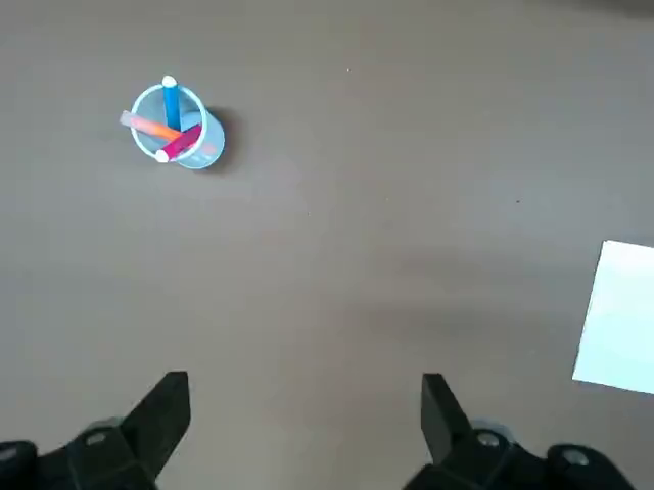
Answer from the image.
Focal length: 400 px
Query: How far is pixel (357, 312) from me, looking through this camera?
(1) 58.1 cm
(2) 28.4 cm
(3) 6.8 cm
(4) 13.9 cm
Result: (1) 58.1 cm
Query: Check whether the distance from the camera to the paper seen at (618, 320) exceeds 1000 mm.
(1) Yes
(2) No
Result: (2) No
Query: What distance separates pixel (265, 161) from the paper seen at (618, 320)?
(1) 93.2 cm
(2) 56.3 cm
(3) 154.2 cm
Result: (2) 56.3 cm
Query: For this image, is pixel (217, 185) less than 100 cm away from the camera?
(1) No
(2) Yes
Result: (2) Yes
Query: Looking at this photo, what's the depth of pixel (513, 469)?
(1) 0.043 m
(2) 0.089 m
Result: (2) 0.089 m
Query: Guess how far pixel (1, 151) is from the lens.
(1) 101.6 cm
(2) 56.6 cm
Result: (2) 56.6 cm
